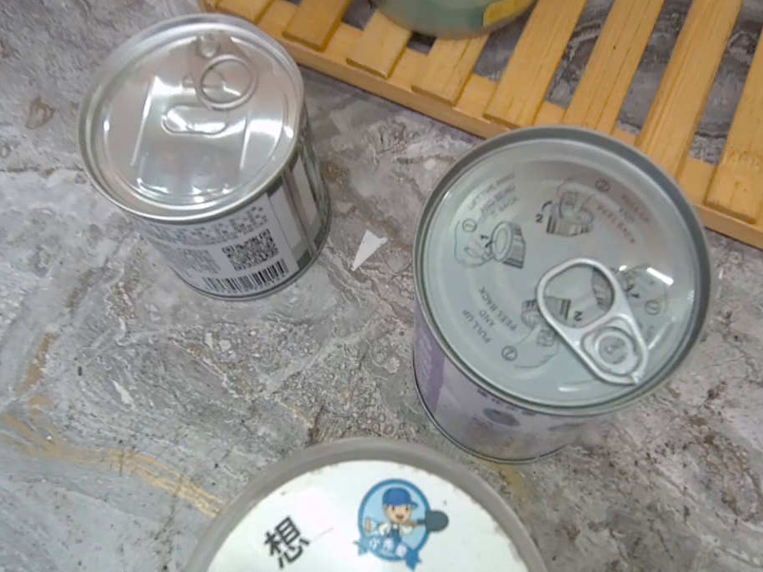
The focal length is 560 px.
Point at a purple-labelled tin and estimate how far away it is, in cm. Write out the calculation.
Location: (564, 261)
Endpoints: (416, 293), (709, 295)
Size in pixels = √((709 − 416)² + (295 − 293)²) = 293 px
Actual size ≈ 7.4 cm
Distance = focal length × actual size ÷ size in pixels = 560 × 7.4 ÷ 293 = 14.1 cm
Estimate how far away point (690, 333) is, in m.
0.139
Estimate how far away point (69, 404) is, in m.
0.222
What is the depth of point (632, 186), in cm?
15.1
